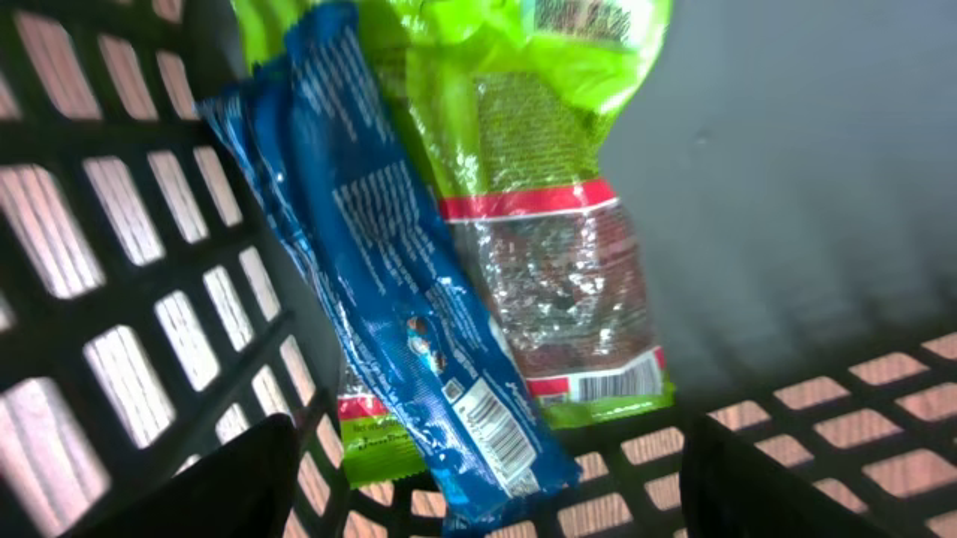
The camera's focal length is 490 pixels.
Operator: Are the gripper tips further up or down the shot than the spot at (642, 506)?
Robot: up
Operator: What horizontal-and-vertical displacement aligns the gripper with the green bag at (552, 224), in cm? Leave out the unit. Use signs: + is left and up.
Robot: [-2.6, 1.1]
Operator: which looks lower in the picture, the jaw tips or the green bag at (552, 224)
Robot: the jaw tips
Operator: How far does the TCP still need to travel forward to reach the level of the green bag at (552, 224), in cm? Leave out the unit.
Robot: 9.1
